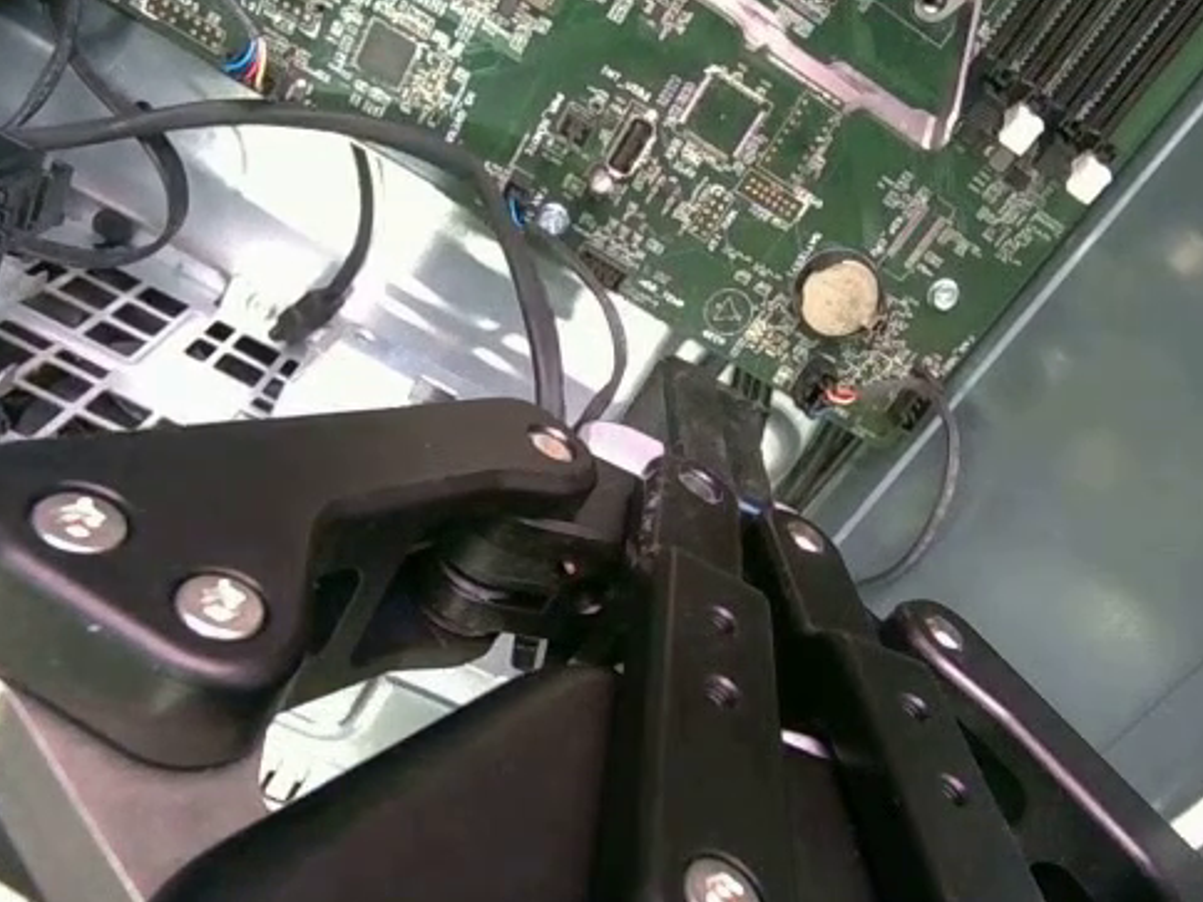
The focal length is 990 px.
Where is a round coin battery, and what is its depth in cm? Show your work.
Position in the image: (836, 296)
Edges: (828, 253), (847, 340)
Span in the image = √((847 − 828)² + (340 − 253)²) = 89 px
Actual span ≈ 2.3 cm
Depth = focal length × actual span ÷ span in the image = 990 × 2.3 ÷ 89 = 25.6 cm
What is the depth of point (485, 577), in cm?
11.0
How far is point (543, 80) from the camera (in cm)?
23.2
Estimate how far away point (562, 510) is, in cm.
11.3
